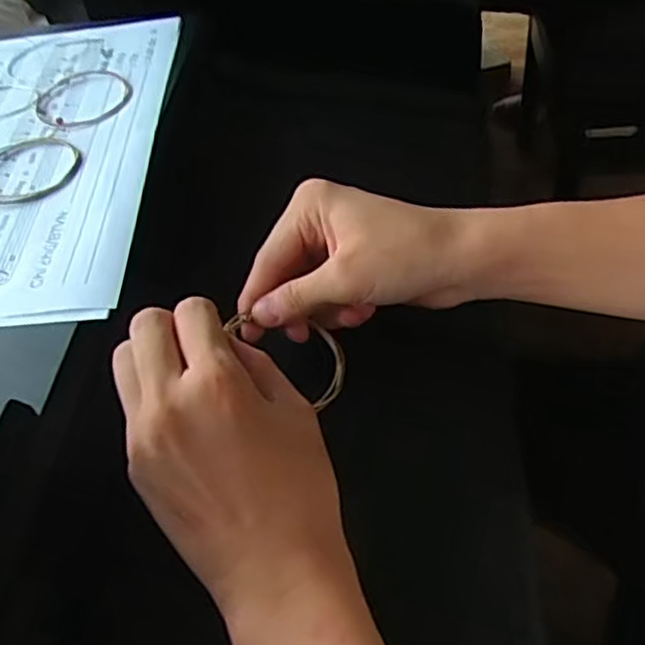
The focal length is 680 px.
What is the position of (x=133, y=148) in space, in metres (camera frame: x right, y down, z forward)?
(-0.115, -0.106, 0.412)

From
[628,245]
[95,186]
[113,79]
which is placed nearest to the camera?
[628,245]

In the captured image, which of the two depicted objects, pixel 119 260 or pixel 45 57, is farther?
pixel 45 57

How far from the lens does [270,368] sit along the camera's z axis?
0.32 meters

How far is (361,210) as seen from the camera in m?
0.34

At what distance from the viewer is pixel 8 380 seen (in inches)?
11.83

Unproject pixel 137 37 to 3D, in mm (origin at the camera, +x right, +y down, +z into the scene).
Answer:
(-138, -213, 507)

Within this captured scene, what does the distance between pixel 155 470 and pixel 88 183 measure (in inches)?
7.85

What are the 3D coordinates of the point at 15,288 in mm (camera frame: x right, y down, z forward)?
(-153, -17, 337)

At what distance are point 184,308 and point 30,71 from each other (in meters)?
0.31

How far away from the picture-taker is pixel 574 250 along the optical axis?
331mm

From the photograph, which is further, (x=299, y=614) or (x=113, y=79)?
(x=113, y=79)

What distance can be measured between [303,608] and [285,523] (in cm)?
3.1

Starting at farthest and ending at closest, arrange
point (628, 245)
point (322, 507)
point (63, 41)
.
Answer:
point (63, 41)
point (628, 245)
point (322, 507)

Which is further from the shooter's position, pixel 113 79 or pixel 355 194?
pixel 113 79

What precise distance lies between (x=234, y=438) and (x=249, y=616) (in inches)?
2.59

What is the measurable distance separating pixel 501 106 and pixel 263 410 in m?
1.66

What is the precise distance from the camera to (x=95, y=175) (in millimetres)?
396

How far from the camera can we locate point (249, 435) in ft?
0.87

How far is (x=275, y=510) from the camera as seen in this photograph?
26.1cm

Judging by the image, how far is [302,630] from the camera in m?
0.24

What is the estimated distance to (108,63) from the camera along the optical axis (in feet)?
1.59

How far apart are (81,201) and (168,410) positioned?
0.581ft
